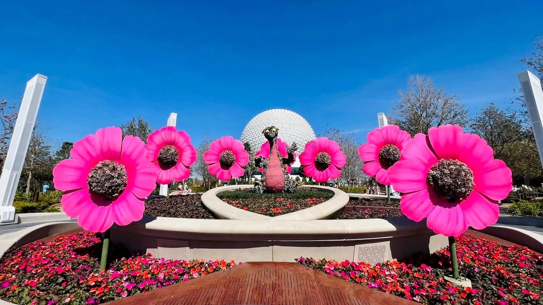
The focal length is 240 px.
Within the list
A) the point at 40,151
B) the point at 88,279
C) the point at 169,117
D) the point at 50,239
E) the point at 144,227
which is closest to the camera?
the point at 88,279

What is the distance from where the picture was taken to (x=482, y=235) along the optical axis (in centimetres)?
668

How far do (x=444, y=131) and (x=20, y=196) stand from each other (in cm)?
2244

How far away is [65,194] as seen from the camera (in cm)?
344

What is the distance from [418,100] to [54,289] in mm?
28291

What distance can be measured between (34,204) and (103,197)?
39.4 feet

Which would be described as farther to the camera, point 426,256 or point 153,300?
point 426,256

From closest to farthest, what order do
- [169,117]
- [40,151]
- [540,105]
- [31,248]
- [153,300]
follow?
[153,300]
[31,248]
[540,105]
[169,117]
[40,151]

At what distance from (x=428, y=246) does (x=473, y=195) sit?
5.38 ft

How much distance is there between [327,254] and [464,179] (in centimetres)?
218

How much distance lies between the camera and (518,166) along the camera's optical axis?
69.4ft

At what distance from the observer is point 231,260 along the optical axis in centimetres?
389

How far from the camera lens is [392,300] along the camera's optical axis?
9.50 feet

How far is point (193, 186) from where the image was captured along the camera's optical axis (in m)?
29.6

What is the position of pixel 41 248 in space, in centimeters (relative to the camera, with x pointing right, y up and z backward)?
(-486, -204, -516)

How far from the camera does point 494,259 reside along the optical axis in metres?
4.51

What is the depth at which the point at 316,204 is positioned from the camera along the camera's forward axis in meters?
6.30

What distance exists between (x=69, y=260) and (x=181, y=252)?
2050 millimetres

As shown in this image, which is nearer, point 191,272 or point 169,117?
point 191,272

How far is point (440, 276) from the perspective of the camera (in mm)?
3551

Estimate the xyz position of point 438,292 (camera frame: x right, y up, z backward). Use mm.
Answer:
(2121, -1780, -3096)

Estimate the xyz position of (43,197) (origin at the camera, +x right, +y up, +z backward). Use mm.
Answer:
(-13835, -2742, -14789)

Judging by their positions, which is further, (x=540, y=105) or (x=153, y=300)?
(x=540, y=105)
